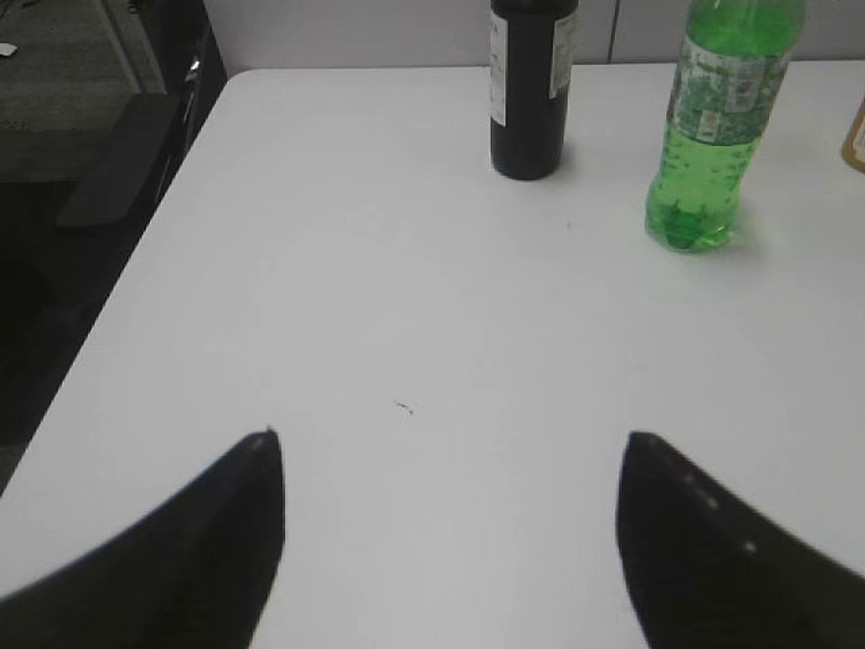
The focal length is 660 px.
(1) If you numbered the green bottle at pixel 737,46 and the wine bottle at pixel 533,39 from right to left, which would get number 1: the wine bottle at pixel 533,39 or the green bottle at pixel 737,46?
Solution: the green bottle
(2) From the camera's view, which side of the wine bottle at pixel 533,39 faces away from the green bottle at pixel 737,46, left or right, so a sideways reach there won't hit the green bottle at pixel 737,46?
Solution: left
